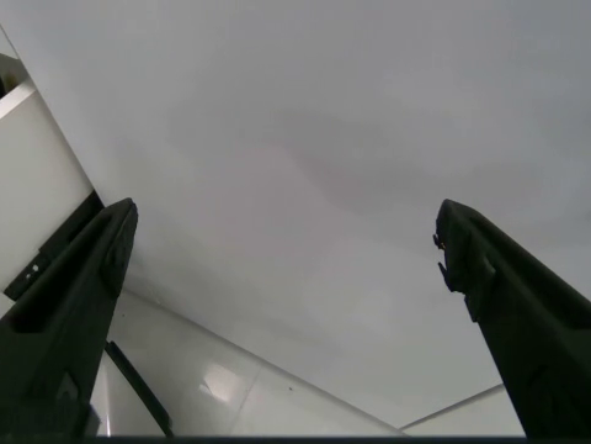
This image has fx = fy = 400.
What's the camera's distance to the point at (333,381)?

It's about 472 mm away.

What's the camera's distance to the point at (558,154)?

It's about 158 mm away.

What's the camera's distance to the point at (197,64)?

It's about 195 mm away.

